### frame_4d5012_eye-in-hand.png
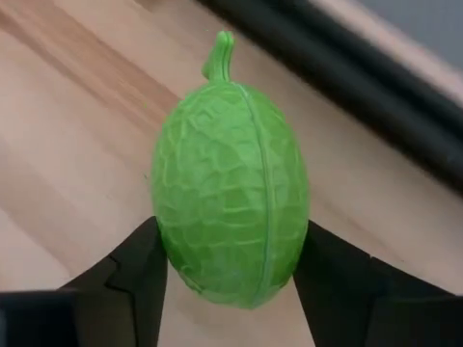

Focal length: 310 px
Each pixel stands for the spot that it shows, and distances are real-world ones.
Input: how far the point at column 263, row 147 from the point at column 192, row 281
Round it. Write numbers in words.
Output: four centimetres
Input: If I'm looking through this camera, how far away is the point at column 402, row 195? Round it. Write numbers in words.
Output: thirteen centimetres
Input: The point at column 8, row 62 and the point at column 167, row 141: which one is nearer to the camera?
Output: the point at column 167, row 141
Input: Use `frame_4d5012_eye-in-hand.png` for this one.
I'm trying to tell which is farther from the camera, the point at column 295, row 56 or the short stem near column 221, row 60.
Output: the point at column 295, row 56
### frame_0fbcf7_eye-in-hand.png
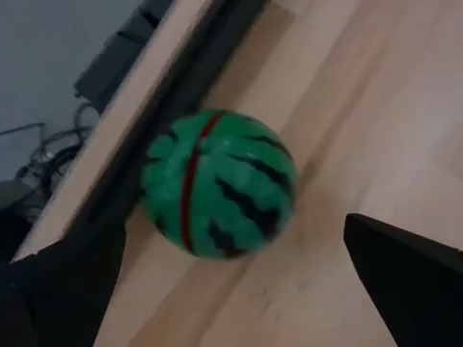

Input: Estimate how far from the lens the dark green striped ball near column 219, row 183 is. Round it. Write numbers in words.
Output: ten centimetres
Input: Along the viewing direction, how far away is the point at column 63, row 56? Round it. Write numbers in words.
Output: one hundred centimetres
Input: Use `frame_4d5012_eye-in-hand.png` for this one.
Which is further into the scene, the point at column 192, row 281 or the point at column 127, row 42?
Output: the point at column 127, row 42
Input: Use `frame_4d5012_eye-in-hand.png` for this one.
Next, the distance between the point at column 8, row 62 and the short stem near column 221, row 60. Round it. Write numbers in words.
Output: twelve centimetres
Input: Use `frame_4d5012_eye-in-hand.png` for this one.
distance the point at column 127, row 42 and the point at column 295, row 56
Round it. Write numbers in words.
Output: eight centimetres
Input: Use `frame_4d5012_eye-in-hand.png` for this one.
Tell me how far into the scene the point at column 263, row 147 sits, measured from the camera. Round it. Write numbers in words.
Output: eight centimetres
